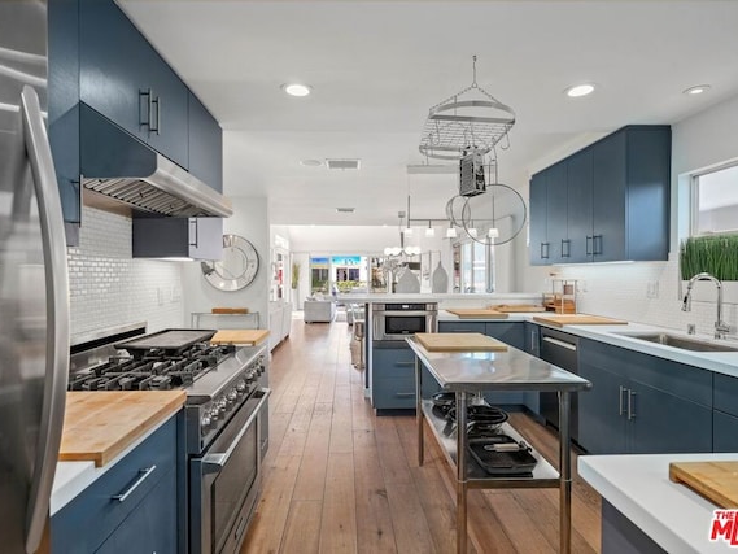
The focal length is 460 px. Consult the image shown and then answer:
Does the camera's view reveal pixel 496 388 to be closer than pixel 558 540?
Yes

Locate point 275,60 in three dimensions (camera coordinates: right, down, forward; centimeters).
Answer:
(-45, -105, 223)

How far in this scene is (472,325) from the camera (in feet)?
13.8

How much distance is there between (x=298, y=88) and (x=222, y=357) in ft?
4.95

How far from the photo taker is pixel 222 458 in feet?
5.50

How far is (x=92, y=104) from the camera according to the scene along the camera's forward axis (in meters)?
1.63

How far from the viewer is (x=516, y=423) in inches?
159

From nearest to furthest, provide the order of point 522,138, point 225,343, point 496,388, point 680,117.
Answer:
point 496,388 → point 225,343 → point 680,117 → point 522,138

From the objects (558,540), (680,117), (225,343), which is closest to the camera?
(558,540)

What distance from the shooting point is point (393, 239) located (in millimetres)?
15113

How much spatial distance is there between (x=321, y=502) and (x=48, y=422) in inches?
86.6

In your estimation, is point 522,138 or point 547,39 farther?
point 522,138

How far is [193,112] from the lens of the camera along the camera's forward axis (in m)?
2.67

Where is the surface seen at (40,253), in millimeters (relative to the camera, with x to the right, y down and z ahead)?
(-520, -37, 722)

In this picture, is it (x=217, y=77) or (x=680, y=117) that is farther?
(x=680, y=117)

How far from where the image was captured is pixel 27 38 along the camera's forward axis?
2.39ft

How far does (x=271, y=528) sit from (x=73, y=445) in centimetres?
160

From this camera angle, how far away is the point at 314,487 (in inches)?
111

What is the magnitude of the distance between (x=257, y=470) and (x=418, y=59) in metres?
2.23

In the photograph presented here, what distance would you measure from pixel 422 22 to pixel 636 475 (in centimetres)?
177

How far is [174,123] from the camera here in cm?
239

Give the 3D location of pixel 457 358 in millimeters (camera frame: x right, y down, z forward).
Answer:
(433, 402, 2298)

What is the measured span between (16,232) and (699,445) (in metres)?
2.71
